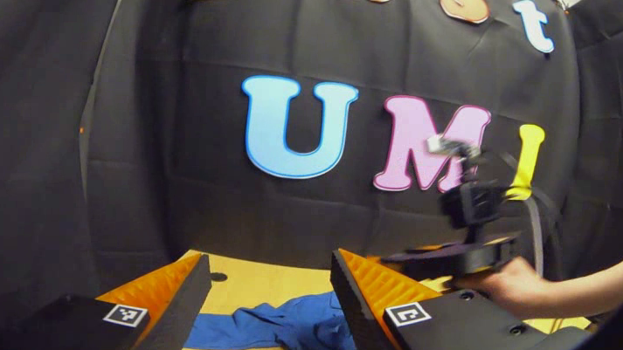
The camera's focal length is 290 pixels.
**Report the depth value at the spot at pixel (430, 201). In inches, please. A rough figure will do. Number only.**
33

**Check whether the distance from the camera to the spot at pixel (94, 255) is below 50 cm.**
no

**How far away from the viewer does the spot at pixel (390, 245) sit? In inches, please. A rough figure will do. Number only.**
34

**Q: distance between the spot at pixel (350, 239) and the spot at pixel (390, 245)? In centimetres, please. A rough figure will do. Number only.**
13

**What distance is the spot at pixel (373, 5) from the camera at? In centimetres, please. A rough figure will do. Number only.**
72

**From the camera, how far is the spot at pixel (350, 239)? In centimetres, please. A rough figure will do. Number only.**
85

